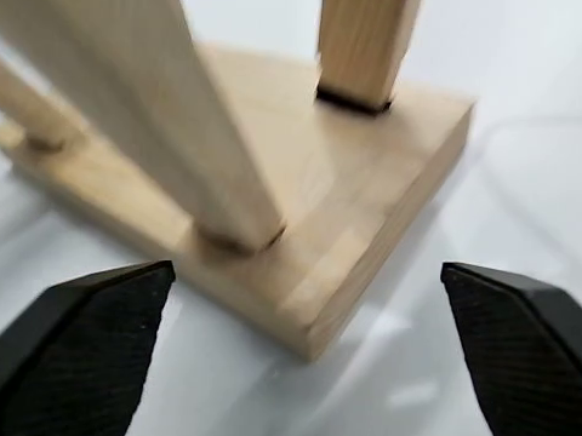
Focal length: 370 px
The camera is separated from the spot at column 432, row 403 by eleven centimetres.
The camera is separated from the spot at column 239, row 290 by thirteen centimetres.
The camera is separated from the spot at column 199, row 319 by fifteen centimetres.
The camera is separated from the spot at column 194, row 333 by fifteen centimetres.
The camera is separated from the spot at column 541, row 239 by fifteen centimetres.
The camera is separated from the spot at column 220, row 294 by fifteen centimetres.
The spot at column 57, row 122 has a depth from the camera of twenty-one centimetres.
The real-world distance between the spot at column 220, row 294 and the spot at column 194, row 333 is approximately two centimetres.
